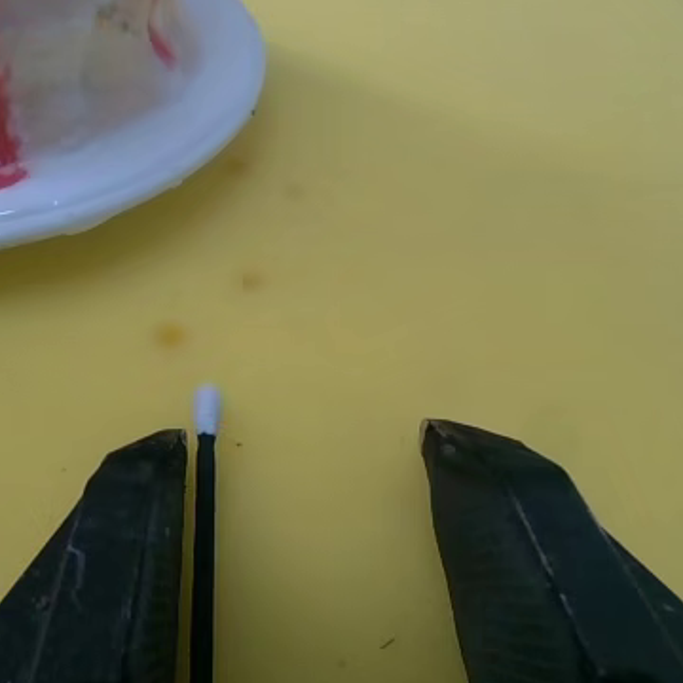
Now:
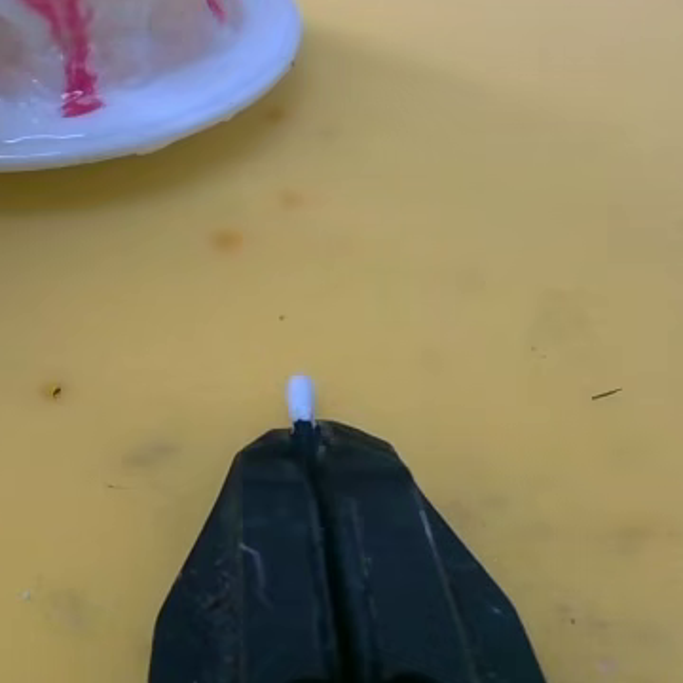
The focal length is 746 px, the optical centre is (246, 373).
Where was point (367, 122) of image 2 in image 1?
[339, 176]
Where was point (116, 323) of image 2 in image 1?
[35, 449]
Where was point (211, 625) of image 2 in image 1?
on the gripper
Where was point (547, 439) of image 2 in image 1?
hidden
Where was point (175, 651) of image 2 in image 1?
on the gripper
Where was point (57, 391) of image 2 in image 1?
out of view
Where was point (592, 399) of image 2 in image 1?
hidden
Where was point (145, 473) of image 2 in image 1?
hidden
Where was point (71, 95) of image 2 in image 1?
out of view
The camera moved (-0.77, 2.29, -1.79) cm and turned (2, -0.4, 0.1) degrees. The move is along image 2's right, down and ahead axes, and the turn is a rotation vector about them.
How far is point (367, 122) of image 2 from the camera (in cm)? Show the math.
Match in image 1: (339, 176)
Lens distortion: small
With the camera's turn undone = (339, 176) rotated by (-2, 0.4, -0.1) degrees = (343, 203)
Shift in y = 203 − 122 = 81 px
Pixels from centre = 203 − 373 = -170 px
Depth = (focal length × move down − pixels from centre × move ahead) / shift = (746 × 2.29 − (-170) × (-1.79)) / 81 = (1708.34 − 304.3) / 81 = 1404.04 / 81 = 17.3 cm
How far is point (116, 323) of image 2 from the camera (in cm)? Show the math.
Match in image 1: (35, 449)
Lens distortion: small
With the camera's turn undone = (35, 449) rotated by (-2, 0.4, -0.1) degrees = (40, 476)
Shift in y = 476 − 323 = 153 px
Pixels from centre = 476 − 373 = 103 px
Depth = (focal length × move down − pixels from centre × move ahead) / shift = (746 × 2.29 − 103 × (-1.79)) / 153 = (1708.34 − (-184.37)) / 153 = 1892.71 / 153 = 12.4 cm
